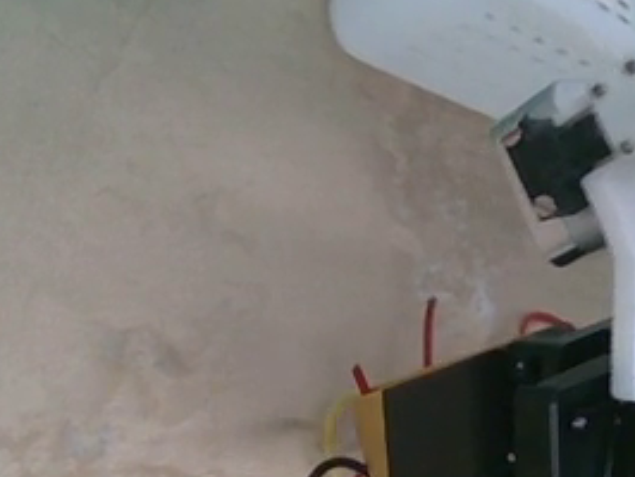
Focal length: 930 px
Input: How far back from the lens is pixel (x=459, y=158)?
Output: Seen from the camera, pixel (x=459, y=158) lies at a depth of 39.1 cm.
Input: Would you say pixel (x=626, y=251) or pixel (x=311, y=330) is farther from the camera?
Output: Between pixel (x=626, y=251) and pixel (x=311, y=330), the greater distance from the camera belongs to pixel (x=311, y=330).
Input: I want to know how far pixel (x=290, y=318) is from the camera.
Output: The z-distance from the camera to pixel (x=290, y=318) is 31.9 cm.
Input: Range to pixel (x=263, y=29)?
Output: Pixel (x=263, y=29) appears at a camera distance of 35.2 cm.
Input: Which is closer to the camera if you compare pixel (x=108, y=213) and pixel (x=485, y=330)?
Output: Between pixel (x=108, y=213) and pixel (x=485, y=330), the one closer to the camera is pixel (x=108, y=213).
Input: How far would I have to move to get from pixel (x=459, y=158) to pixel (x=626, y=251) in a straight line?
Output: The 3D distance between pixel (x=459, y=158) and pixel (x=626, y=251) comes to 18.8 cm.
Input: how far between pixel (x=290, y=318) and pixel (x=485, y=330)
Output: Taking depth into account, pixel (x=290, y=318) and pixel (x=485, y=330) are 9.2 cm apart.
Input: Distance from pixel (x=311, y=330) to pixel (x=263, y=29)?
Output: The real-world distance between pixel (x=263, y=29) and pixel (x=311, y=330) is approximately 11.4 cm.
